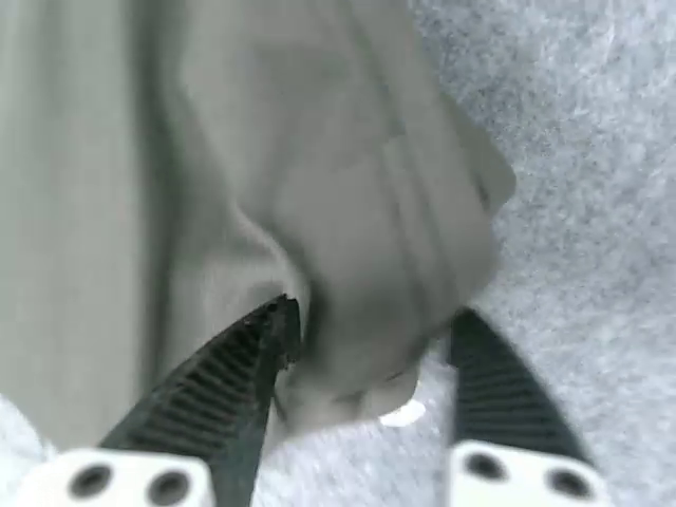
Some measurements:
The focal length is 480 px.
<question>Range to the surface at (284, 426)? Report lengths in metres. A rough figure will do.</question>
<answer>approximately 0.17 metres</answer>
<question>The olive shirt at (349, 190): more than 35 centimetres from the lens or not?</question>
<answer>no</answer>
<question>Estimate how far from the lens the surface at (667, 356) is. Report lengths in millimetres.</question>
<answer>approximately 161 millimetres</answer>
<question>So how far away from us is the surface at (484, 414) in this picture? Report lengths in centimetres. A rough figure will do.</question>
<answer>approximately 9 centimetres</answer>
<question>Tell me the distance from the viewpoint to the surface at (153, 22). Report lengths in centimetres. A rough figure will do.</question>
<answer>approximately 13 centimetres</answer>
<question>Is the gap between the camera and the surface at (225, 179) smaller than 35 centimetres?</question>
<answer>yes</answer>
